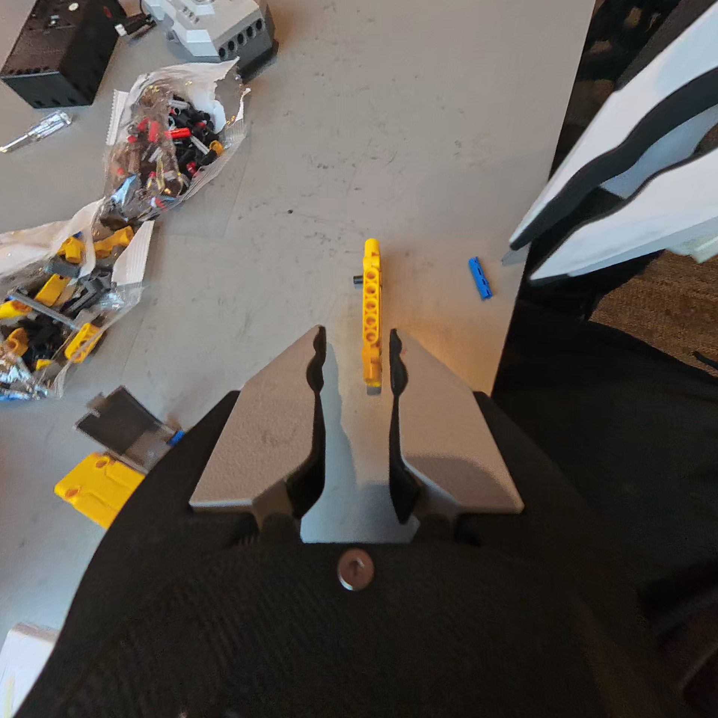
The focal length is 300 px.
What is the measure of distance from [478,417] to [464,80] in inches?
9.19

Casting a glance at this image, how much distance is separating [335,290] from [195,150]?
0.148 metres

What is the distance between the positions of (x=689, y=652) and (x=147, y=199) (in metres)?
0.407

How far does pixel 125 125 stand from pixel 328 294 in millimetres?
191

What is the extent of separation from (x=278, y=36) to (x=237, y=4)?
0.141ft

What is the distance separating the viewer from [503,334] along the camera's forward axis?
0.514 ft

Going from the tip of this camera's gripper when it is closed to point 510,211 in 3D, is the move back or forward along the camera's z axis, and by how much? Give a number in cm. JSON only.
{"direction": "forward", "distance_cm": 2.0}

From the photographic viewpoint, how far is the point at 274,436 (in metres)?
0.078

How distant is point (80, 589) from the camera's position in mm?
51

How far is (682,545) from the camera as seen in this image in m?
0.193

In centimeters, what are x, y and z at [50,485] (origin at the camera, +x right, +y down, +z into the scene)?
(-17.4, 7.2, 17.0)

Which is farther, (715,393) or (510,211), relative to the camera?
(715,393)

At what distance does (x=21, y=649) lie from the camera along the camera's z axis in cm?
14.9

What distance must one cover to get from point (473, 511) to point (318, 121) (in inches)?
9.79

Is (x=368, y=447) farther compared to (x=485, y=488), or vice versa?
(x=368, y=447)

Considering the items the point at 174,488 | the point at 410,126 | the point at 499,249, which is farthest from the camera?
the point at 410,126

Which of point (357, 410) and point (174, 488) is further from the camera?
point (357, 410)

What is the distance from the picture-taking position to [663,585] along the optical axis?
7.54 inches

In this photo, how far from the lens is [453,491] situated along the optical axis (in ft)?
0.216

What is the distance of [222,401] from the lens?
0.089 meters

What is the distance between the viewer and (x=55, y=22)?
0.237m

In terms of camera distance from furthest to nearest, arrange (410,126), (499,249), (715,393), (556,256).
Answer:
(715,393) > (410,126) > (499,249) > (556,256)

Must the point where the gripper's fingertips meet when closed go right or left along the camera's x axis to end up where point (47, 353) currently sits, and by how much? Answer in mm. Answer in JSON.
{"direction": "left", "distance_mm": 182}

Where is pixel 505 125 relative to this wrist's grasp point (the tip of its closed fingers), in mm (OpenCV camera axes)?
(91, -129, 34)

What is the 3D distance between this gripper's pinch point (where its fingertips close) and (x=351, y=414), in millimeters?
45

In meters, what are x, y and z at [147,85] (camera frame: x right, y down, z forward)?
(-0.131, -0.170, 0.188)

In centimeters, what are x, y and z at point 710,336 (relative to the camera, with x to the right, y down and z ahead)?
(88.6, -5.8, 76.0)
